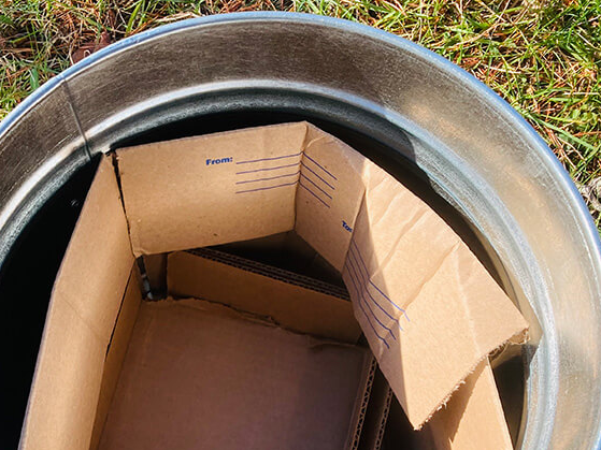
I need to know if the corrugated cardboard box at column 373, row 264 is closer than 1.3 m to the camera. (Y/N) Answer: Y
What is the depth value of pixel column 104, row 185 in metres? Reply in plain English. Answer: 0.708 m.
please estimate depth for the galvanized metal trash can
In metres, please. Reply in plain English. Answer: Somewhere near 0.743 m.
